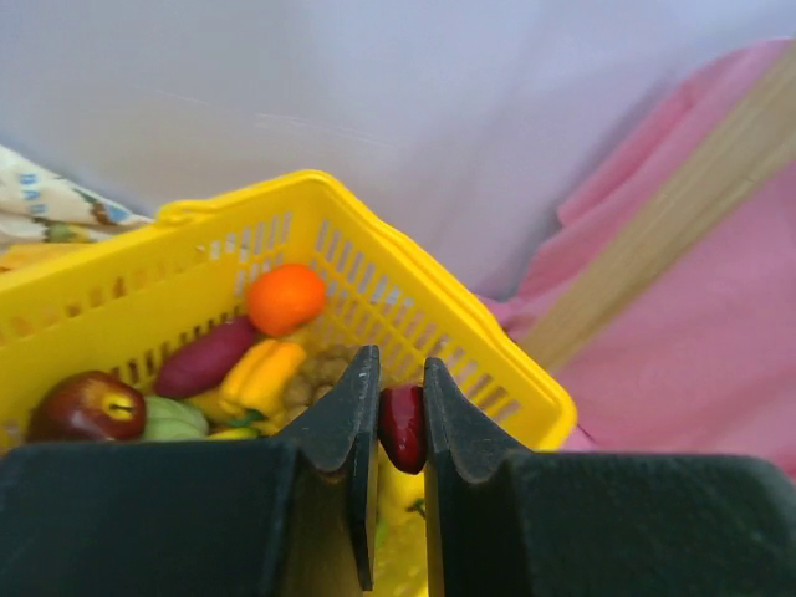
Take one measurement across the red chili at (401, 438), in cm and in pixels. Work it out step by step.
Actual size ≈ 1.9 cm
Opposite edges: (398, 387), (404, 472)
Apparent size = √((404 - 398)² + (472 - 387)²) = 85 px
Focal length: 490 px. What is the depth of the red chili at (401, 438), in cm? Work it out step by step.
Distance = focal length · actual size / apparent size = 490 · 1.9 / 85 = 11.0 cm
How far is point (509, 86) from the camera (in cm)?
48.8
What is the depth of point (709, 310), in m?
0.456
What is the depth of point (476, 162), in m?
0.557
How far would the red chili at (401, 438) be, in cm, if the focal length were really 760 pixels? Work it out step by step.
Distance = focal length · actual size / apparent size = 760 · 1.9 / 85 = 17.0 cm
